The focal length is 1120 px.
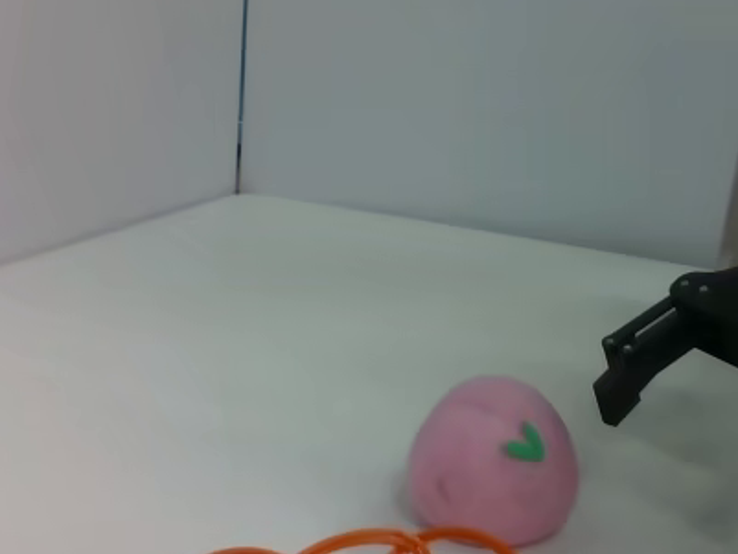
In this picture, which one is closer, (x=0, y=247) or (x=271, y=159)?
(x=0, y=247)

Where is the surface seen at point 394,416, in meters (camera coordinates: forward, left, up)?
(0.518, -0.012, -0.065)

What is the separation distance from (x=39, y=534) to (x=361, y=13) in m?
0.562

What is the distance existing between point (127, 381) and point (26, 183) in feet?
0.685

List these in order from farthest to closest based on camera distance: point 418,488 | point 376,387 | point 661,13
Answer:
point 661,13, point 376,387, point 418,488

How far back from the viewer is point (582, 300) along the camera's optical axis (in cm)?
71.2

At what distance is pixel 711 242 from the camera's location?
2.737 feet

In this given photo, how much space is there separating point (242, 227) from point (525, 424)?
48.2 cm

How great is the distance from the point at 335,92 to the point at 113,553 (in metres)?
0.557

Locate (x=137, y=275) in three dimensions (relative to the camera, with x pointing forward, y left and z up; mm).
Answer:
(703, 142, 1)

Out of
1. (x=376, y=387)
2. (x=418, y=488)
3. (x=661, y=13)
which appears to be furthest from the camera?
(x=661, y=13)

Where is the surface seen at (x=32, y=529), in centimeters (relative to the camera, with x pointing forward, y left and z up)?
(40.6, 11.9, -9.0)

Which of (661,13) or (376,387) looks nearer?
(376,387)

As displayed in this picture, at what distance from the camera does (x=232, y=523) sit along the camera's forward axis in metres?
0.417

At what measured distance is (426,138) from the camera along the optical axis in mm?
881

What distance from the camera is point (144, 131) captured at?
79.5 centimetres

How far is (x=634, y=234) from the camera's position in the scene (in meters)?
0.850

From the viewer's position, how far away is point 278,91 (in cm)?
90.6

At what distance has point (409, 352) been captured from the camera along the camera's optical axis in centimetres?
60.1

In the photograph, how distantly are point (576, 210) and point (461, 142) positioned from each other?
0.104 m

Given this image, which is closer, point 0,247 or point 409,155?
point 0,247

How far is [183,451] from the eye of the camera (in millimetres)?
470

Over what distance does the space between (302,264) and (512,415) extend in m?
0.386
